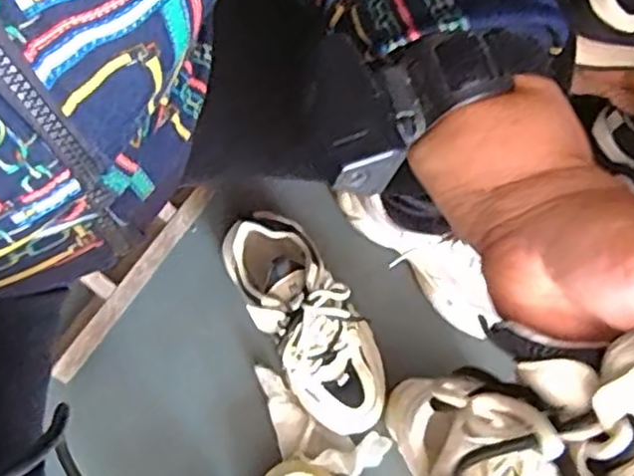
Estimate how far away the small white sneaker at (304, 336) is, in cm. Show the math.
Edges: (252, 214), (369, 430)
Physical size across the view ≈ 26.2 cm
Size in the image = √((369 − 252)² + (430 − 214)²) = 246 px
Focal length ≈ 680 px
Depth = focal length × physical size / size in the image = 680 × 26.2 / 246 = 72.4 cm
